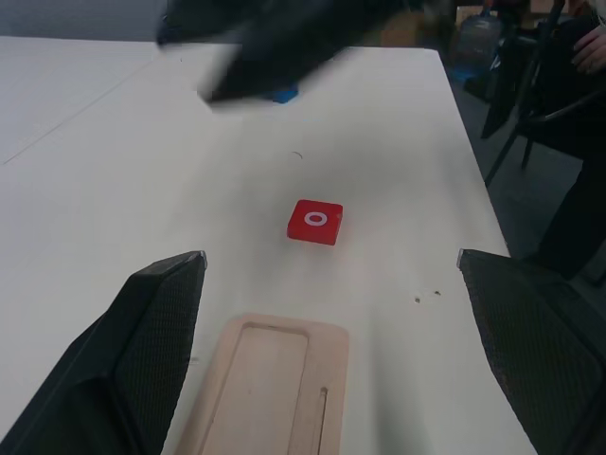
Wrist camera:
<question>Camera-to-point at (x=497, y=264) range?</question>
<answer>0.090 m</answer>
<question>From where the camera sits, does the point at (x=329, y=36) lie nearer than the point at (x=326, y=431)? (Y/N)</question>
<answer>Y</answer>
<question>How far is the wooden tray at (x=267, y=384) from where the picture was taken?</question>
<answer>0.179 m</answer>
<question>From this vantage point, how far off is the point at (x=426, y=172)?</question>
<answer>0.329 m</answer>
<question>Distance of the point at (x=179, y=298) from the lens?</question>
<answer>0.084 m</answer>
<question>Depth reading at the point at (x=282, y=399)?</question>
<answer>0.174 m</answer>
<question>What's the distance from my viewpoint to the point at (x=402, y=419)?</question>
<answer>0.169 m</answer>
